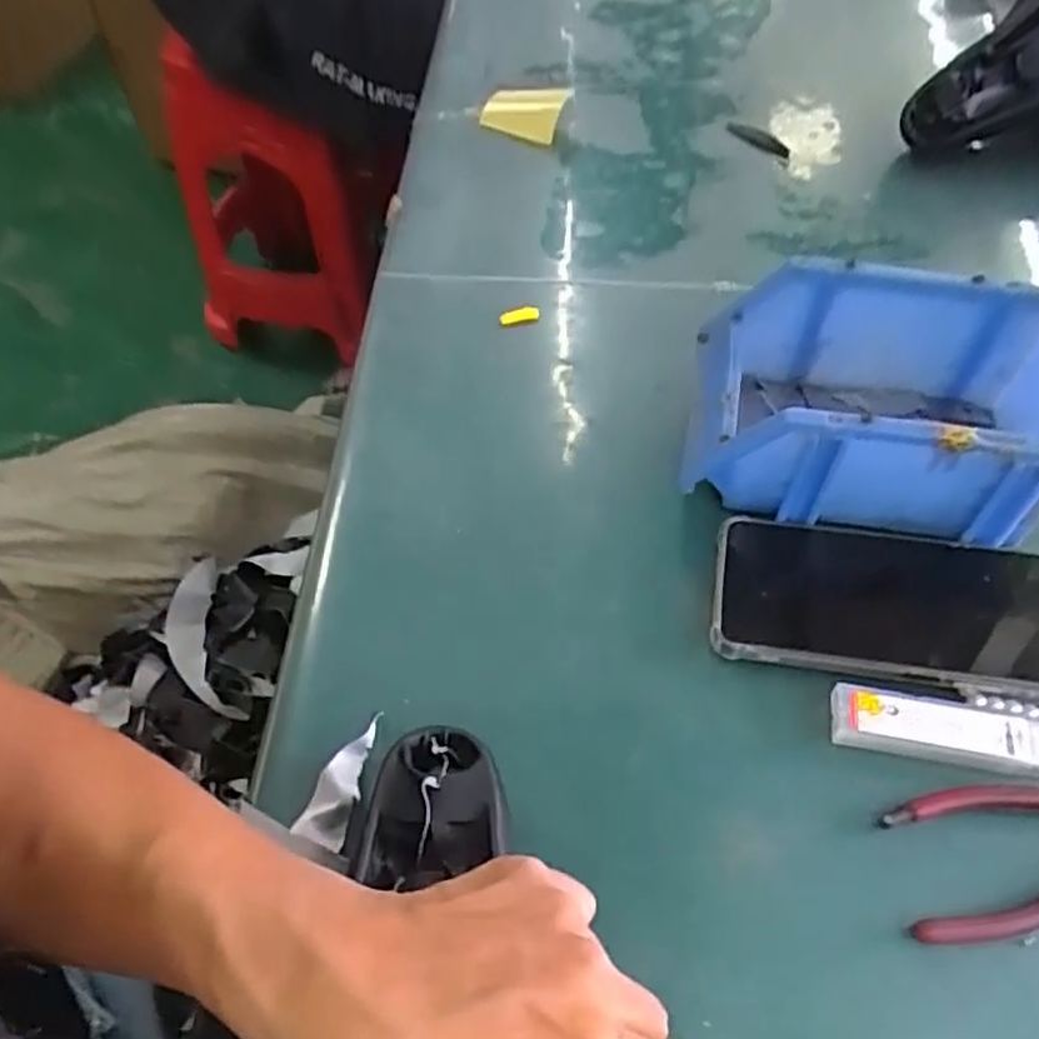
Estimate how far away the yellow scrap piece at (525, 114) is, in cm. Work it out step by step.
Opposite edges: (478, 115), (561, 115)
Actual size ≈ 6.4 cm
Apparent size = 561 − 478 = 83 px
Focal length ≈ 820 px
Depth = focal length × actual size ÷ apparent size = 820 × 6.4 ÷ 83 = 63.2 cm
